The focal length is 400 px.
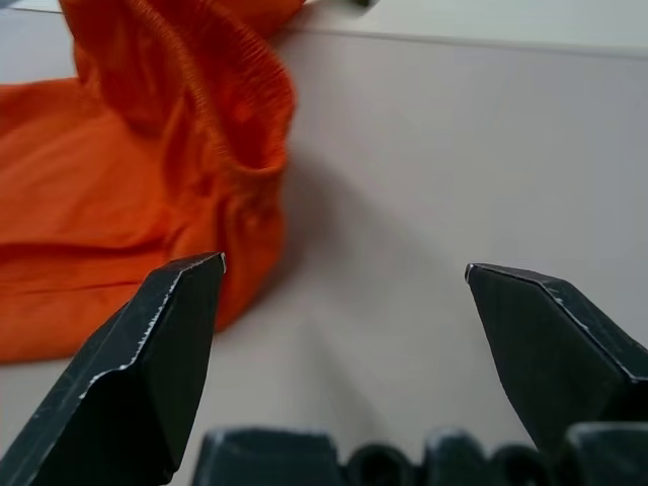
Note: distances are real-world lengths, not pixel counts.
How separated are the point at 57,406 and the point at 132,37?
21.9cm

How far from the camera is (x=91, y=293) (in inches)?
7.45

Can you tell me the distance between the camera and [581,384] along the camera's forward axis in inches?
2.46

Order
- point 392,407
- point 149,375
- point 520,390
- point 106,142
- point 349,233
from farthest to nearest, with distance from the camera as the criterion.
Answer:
point 106,142, point 349,233, point 392,407, point 520,390, point 149,375

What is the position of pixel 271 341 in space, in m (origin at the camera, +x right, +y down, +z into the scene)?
(-0.019, 0.040, 0.160)

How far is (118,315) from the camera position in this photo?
6.4 centimetres

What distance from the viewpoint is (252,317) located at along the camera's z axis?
0.168 meters

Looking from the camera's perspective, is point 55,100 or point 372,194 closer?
point 372,194

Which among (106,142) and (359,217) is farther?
(106,142)

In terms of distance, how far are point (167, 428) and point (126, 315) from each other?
0.062ft

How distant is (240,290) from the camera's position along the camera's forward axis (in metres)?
0.162

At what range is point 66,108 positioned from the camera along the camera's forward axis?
30.0cm

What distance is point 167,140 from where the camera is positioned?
0.220 meters

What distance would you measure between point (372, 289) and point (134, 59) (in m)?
0.187

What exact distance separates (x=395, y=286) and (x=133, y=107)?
0.206m

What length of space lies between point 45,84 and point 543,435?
381 mm

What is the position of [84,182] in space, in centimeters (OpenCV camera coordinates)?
(-14.4, -3.6, 24.3)

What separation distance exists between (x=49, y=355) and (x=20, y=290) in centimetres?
4.7

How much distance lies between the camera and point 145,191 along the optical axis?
227 mm

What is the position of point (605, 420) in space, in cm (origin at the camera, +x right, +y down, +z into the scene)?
(4.2, 2.6, 5.8)

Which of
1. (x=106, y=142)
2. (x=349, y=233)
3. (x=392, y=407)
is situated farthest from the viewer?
(x=106, y=142)

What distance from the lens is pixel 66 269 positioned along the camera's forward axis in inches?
7.94
